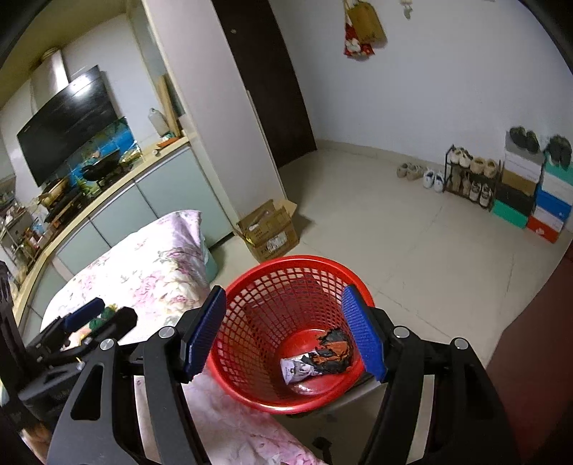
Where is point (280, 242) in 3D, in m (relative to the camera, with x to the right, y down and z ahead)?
(-0.022, 0.042, 1.213)

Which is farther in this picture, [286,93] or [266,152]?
[286,93]

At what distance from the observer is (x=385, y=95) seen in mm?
1348

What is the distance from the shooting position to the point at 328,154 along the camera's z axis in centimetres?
212.9

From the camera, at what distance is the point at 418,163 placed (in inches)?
59.43

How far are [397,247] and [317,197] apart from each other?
0.740 m

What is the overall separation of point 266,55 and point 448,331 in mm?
2448

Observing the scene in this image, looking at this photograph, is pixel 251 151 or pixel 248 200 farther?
pixel 248 200

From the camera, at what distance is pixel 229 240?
1516 millimetres

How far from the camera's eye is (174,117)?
98.7cm

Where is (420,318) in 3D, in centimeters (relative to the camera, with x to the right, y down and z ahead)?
(56.6, 34.9, 74.1)

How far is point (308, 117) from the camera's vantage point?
2.160 metres

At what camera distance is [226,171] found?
3.394ft

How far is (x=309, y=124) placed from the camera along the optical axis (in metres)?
2.197

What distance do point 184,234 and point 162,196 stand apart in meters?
0.845

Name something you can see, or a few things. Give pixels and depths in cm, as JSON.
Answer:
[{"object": "open cardboard box", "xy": [269, 229], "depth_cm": 113.8}]

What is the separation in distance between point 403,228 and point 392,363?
1.248 m

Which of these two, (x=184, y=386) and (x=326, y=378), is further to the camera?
(x=326, y=378)
